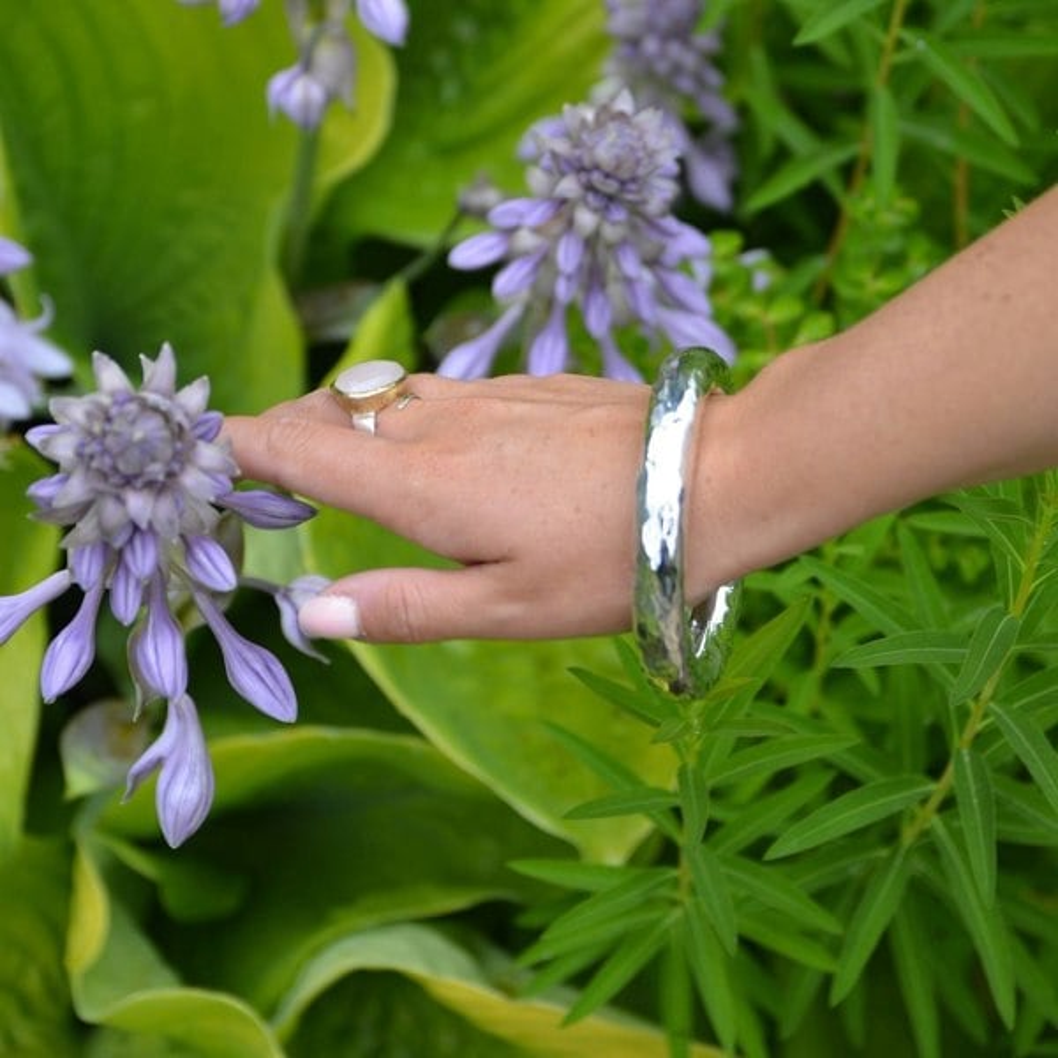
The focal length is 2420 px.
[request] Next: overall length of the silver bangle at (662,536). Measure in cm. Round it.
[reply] Approximately 7 cm.
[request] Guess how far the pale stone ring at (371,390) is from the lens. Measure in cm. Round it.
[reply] Approximately 55 cm.
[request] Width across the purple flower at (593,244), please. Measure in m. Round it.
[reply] Approximately 0.08 m.
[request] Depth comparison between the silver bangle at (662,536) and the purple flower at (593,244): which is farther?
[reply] The purple flower.
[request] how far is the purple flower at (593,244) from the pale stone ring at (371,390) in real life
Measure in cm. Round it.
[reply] Approximately 16 cm.
